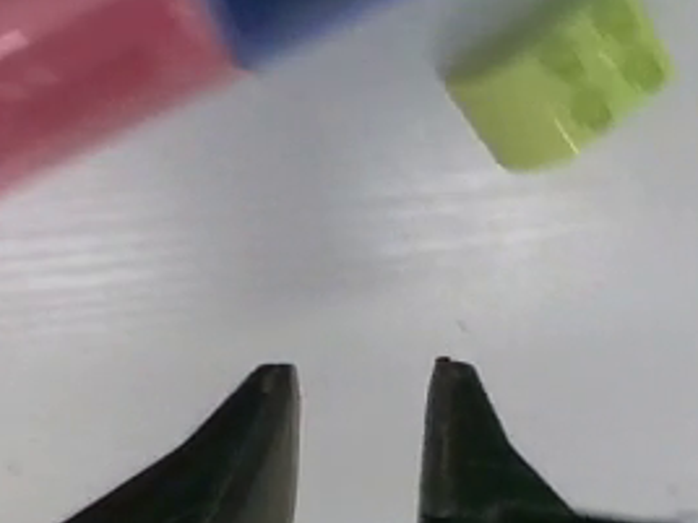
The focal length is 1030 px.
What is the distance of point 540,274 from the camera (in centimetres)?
29.4

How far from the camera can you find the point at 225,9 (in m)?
0.181

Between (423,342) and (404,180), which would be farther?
(423,342)

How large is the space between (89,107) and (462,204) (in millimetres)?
130

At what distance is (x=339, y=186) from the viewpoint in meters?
0.265

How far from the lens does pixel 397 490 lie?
0.318 ft

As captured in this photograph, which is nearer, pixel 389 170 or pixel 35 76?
pixel 35 76

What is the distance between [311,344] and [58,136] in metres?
0.131

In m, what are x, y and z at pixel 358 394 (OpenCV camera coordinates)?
(0.003, 0.038, 0.294)

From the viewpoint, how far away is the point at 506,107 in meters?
0.253

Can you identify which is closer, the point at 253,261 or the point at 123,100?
the point at 123,100

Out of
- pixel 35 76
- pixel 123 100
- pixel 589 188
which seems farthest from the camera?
pixel 589 188

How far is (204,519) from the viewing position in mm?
90

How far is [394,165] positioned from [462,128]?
0.020m

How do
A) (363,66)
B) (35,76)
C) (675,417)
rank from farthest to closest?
(675,417) → (363,66) → (35,76)

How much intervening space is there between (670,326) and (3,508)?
7.99 inches

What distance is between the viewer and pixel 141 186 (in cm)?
25.1

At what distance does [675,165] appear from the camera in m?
0.290

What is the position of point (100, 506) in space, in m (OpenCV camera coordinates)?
(-0.023, 0.022, 0.093)

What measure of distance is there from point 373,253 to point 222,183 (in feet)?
0.152

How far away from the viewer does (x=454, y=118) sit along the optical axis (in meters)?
0.266

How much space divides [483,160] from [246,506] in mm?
191

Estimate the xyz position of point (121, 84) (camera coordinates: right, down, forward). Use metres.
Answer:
(-0.039, -0.030, 0.175)
